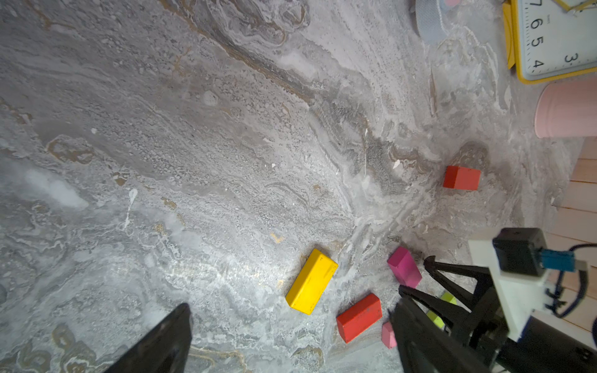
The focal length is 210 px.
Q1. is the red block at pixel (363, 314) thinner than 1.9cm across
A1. no

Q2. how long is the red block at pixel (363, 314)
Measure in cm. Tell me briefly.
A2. Maybe 6.3cm.

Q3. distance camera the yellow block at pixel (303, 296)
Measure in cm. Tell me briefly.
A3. The yellow block at pixel (303, 296) sits about 21.3cm away.

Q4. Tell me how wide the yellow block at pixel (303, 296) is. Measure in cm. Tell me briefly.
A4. 3.2cm

